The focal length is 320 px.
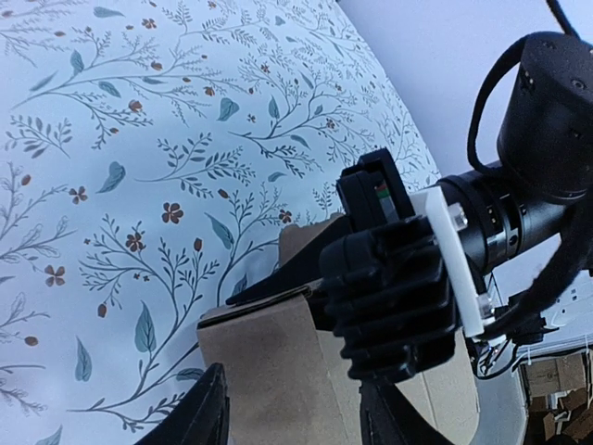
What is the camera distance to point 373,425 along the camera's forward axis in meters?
0.077

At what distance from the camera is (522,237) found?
5.24 inches

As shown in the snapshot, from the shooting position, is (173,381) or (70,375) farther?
(173,381)

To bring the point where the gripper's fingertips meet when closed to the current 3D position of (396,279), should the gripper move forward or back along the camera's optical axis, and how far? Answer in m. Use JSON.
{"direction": "back", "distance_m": 0.035}

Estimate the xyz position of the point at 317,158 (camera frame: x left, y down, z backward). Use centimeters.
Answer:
(-2.5, -6.4, -34.0)

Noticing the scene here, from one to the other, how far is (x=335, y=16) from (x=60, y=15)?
52.3 cm

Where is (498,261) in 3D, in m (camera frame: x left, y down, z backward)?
(-0.106, 0.023, -0.139)

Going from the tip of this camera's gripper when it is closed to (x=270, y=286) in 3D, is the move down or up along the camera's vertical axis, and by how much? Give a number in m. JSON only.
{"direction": "up", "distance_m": 0.020}

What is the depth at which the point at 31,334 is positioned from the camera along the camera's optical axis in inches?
4.98

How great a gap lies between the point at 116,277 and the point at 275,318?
114 millimetres

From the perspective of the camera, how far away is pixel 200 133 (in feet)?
0.824

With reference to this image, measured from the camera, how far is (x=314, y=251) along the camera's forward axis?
0.456 ft

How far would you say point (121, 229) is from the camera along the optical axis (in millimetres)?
185

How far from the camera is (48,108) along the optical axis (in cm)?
16.9

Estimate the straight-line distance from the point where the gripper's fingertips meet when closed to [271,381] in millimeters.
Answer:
33

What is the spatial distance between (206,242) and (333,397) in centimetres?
14.4

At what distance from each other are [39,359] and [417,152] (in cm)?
59.5

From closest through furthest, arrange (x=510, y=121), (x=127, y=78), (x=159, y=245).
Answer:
1. (x=510, y=121)
2. (x=159, y=245)
3. (x=127, y=78)

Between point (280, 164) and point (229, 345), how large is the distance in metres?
0.207

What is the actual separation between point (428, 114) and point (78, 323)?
2.276 feet

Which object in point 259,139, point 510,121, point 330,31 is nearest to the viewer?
point 510,121

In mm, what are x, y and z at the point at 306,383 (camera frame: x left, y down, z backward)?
(-5, 69, -120)

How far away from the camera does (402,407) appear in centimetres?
6.6

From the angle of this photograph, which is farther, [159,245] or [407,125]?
[407,125]

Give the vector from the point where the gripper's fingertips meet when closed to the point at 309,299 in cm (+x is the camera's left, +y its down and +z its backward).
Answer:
(-0.6, -1.7, -4.2)

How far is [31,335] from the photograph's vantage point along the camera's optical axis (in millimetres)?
126

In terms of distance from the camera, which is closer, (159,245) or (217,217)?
(159,245)
